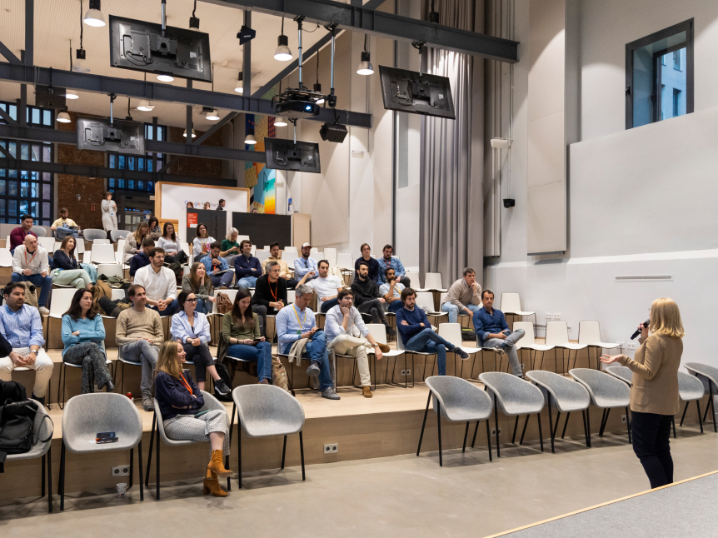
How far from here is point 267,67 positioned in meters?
15.5

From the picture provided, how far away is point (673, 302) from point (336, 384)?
3.67m

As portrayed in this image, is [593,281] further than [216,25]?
No

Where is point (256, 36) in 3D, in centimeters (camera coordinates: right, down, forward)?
(-225, -514, 1347)

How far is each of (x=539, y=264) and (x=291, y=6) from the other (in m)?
4.87

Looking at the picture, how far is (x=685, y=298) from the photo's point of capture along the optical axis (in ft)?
22.7

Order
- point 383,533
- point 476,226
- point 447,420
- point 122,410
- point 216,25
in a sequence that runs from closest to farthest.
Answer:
point 383,533, point 122,410, point 447,420, point 476,226, point 216,25

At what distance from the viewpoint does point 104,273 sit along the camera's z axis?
8.76 meters

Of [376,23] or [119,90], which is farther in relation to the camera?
[119,90]

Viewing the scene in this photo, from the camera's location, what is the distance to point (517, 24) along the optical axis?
9273 millimetres

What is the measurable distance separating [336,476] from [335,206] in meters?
10.4

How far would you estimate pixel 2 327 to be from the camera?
16.7ft

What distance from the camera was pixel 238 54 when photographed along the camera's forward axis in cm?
1463

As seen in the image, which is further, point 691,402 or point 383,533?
point 691,402

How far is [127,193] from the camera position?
2078 centimetres

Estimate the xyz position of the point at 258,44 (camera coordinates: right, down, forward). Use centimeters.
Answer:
(-230, -515, 1399)

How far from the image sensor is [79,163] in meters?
20.4

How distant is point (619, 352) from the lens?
7.54 m

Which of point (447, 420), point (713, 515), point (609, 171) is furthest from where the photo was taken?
point (609, 171)

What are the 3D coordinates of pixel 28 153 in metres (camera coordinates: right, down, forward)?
(-10.98, -3.83, 20.28)

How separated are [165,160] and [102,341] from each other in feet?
58.8

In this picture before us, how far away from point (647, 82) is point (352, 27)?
3.85 meters

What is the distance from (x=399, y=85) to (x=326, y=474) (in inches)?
203
